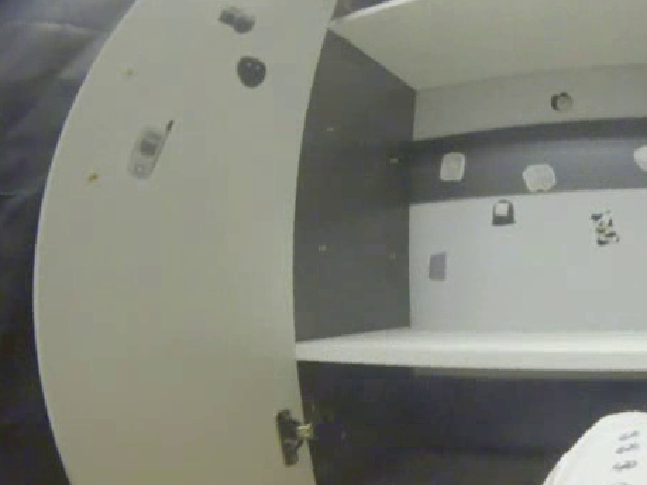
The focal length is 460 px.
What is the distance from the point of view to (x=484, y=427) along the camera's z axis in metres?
0.58

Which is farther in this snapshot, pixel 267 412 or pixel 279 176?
pixel 279 176

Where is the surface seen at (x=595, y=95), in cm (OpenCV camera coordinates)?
(37.6, -28.0, 57.4)

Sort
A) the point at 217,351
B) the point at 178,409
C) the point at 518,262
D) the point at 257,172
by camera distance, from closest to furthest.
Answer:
the point at 178,409 < the point at 217,351 < the point at 257,172 < the point at 518,262

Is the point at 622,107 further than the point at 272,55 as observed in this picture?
Yes

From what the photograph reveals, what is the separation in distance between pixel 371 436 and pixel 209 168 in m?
0.41

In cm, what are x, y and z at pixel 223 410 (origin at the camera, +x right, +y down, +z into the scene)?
(-10.0, 15.4, 37.2)

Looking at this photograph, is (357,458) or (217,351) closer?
(217,351)

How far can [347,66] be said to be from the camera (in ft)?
1.98

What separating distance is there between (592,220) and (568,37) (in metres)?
0.32

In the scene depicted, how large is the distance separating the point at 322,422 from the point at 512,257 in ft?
1.25

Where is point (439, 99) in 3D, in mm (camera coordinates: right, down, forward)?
(169, -278, 726)

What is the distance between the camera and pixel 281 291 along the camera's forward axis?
462mm

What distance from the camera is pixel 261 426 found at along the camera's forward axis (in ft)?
1.31

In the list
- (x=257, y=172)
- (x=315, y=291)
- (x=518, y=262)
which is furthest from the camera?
(x=518, y=262)

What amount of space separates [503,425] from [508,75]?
63.4 centimetres

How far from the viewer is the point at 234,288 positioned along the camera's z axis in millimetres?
413

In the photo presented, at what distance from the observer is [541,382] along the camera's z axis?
532mm

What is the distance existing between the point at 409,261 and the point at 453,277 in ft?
0.27

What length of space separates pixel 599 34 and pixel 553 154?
0.22 m

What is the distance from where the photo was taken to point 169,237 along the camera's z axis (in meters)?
0.36

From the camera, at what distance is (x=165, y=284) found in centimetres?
35.3

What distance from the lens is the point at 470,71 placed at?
0.68m
